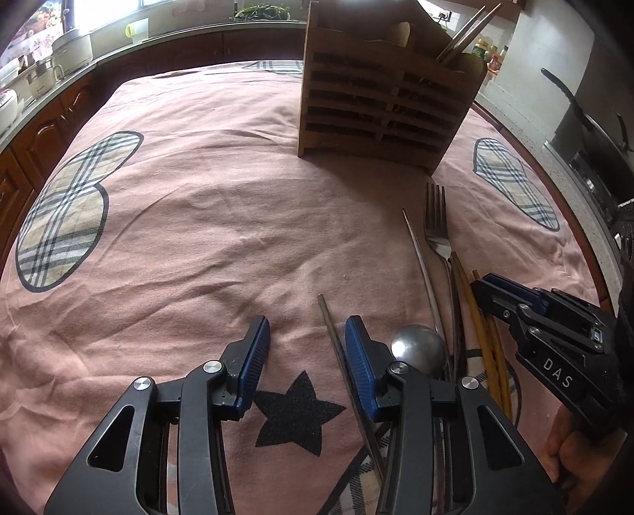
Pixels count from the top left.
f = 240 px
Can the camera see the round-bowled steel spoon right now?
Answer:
Yep
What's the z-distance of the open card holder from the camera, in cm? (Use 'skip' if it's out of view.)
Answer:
skip
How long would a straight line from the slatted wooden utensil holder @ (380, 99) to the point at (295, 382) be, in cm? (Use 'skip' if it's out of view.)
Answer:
19.9 centimeters
